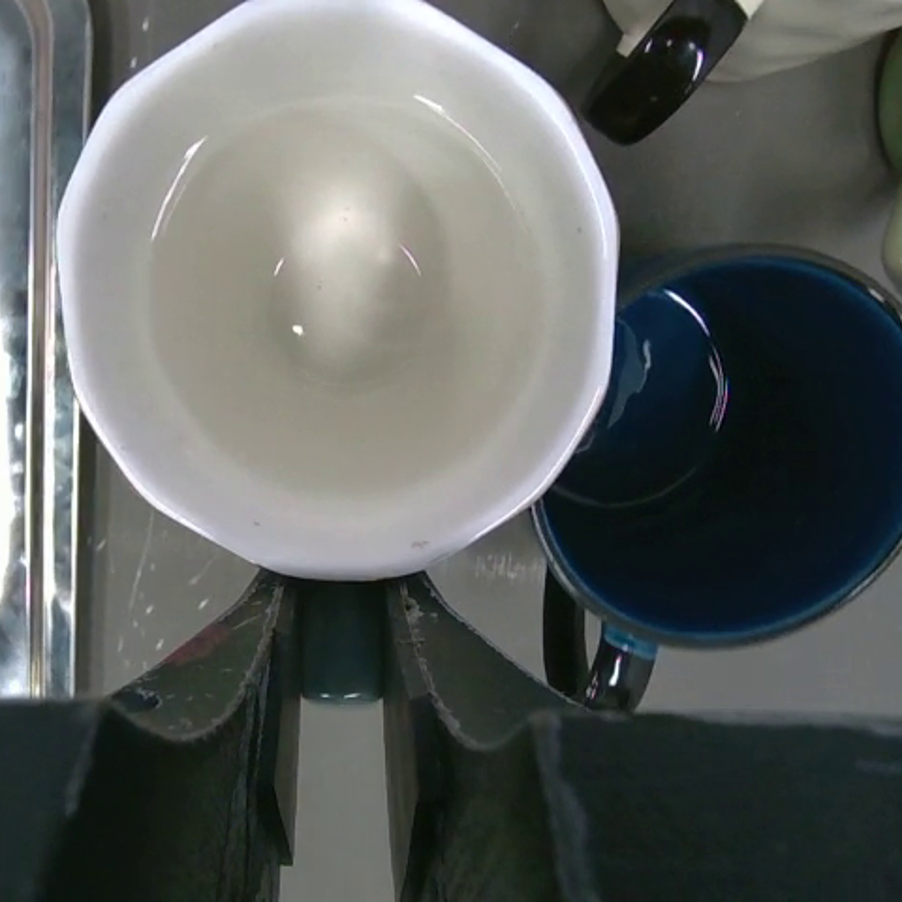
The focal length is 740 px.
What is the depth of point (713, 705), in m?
0.266
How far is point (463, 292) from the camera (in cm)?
14.0
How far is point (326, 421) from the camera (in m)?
0.146
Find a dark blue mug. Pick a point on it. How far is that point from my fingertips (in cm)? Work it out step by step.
Where the fingertips would meet: at (347, 557), depth ≈ 14.9 cm
Dark blue mug: at (752, 470), depth ≈ 21.1 cm
Ahead = object depth - fingertip depth = 21.1 - 14.9 = 6.2 cm
Right of the fingertips ≈ 11.5 cm
Down from the fingertips ≈ -1.6 cm
Total distance = sqrt(ahead^2 + right^2 + down^2) = sqrt(6.2^2 + 11.5^2 + (-1.6)^2) = 13.2 cm
